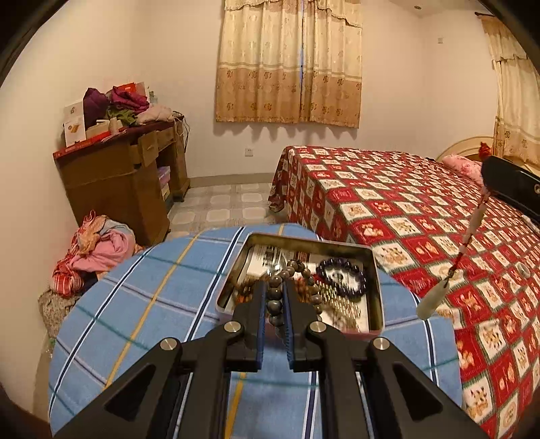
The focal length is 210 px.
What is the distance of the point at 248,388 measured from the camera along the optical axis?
7.05 inches

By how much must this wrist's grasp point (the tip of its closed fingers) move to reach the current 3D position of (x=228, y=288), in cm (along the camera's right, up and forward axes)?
(-5.7, -3.8, 12.9)

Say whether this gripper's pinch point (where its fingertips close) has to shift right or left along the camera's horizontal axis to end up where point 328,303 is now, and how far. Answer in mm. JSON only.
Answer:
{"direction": "right", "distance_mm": 74}

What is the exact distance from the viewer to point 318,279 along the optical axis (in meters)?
0.281

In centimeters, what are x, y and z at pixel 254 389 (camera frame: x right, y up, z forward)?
(-1.9, -17.0, 17.8)

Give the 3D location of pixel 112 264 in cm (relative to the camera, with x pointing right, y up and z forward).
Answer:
(-80.7, -16.0, 81.3)

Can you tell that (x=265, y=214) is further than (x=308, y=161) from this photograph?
Yes

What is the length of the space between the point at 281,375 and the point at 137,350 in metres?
0.185

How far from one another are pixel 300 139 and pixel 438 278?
2.048 metres

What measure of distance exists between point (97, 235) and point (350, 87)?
8.104 ft

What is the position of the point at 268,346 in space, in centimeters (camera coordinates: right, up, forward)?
(-0.5, -13.8, 22.5)

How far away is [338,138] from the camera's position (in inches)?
81.08

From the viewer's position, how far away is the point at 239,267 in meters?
0.305

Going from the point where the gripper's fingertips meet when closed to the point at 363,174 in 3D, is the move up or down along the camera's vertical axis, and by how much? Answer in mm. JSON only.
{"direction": "up", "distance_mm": 285}

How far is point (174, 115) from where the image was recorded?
152.8 cm

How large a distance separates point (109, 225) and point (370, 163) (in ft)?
4.881

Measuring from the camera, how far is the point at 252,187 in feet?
7.002

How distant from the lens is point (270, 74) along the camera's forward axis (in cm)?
154.7

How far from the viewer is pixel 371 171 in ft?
2.835

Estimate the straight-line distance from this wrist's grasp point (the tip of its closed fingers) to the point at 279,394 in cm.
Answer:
14.5

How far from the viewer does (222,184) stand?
2.172m

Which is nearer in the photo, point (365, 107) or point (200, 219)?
point (200, 219)

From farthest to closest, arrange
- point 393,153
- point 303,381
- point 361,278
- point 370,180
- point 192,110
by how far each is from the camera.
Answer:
1. point 192,110
2. point 393,153
3. point 370,180
4. point 361,278
5. point 303,381

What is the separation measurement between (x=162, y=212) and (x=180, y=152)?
753 mm

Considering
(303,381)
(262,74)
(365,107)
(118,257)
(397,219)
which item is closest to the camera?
(303,381)

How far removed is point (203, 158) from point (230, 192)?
479 millimetres

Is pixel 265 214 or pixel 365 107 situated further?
pixel 365 107
